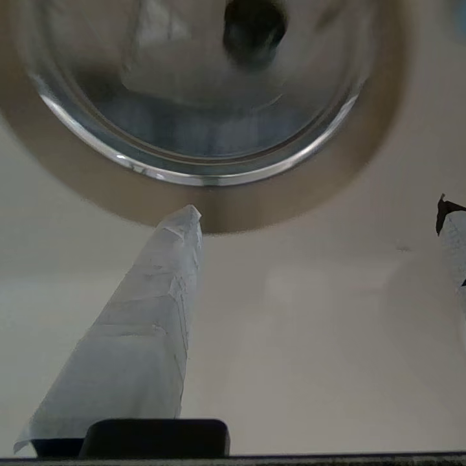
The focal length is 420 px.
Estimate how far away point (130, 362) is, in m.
0.07
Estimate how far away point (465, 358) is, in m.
0.32
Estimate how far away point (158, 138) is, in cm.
28.7
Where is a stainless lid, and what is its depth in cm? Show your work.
Location: (204, 88)
Opposite edges: (39, 92), (358, 92)
Size in pixels = 358 − 39 = 319 px
Physical size ≈ 22.2 cm
Distance from the camera = focal length × physical size ÷ size in pixels = 420 × 22.2 ÷ 319 = 29.2 cm
